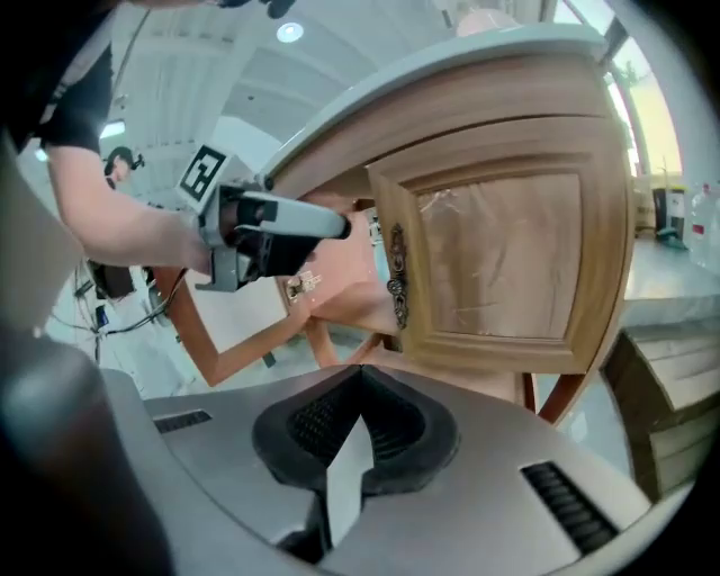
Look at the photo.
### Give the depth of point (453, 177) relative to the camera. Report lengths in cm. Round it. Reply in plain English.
That's 14 cm.

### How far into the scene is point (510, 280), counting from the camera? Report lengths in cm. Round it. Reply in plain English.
It's 15 cm away.

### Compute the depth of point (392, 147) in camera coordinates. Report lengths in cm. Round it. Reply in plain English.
Somewhere near 16 cm.

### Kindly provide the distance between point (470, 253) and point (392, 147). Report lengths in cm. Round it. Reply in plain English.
About 15 cm, straight-line.

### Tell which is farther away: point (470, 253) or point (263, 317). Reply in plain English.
Point (263, 317) lies farther out.

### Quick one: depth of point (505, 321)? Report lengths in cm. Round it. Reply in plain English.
About 16 cm from the camera.

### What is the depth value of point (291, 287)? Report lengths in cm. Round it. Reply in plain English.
Estimated at 39 cm.

